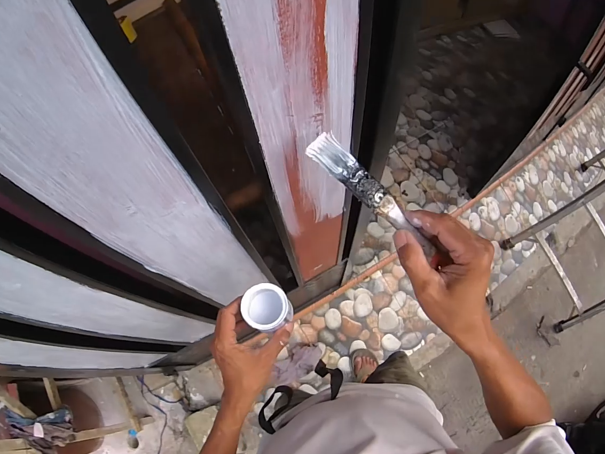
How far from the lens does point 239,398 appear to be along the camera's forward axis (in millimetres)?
356

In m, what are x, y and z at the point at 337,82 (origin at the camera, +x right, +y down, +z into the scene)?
(0.030, -0.122, 0.258)

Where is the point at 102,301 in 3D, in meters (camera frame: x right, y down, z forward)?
(-0.255, 0.096, 0.358)

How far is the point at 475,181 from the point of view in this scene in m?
1.41

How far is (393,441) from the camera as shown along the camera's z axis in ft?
0.99

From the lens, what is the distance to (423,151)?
1514mm

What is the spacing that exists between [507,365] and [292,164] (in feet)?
1.00

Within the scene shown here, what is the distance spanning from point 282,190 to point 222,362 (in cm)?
21.9

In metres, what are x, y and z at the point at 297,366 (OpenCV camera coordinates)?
(-0.018, 0.557, 1.227)

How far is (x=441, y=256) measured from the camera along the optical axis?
27.1 centimetres

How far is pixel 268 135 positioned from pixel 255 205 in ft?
0.75

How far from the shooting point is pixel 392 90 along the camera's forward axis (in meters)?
0.32

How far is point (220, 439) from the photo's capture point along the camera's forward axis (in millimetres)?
334

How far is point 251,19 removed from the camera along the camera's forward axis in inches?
6.52

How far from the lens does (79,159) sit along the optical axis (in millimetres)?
177

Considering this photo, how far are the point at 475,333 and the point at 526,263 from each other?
146.6 centimetres
